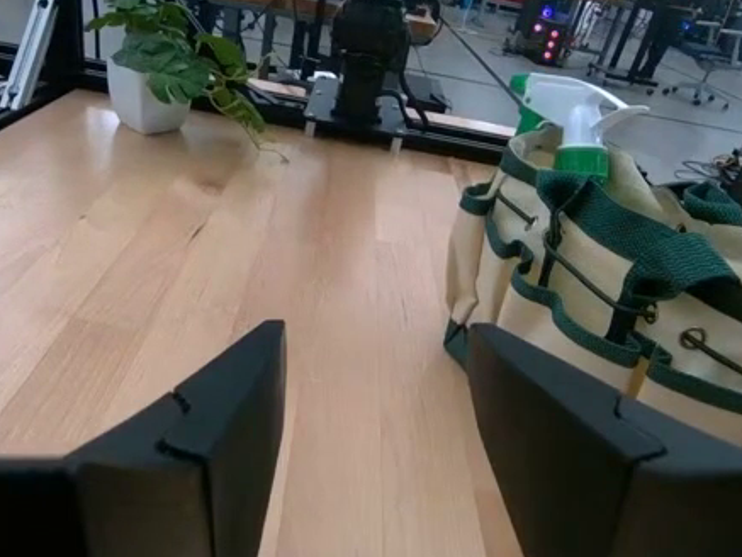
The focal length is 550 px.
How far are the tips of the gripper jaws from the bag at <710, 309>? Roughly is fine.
~164 millimeters.

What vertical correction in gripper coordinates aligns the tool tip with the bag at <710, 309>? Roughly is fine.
Down: 37 millimeters.

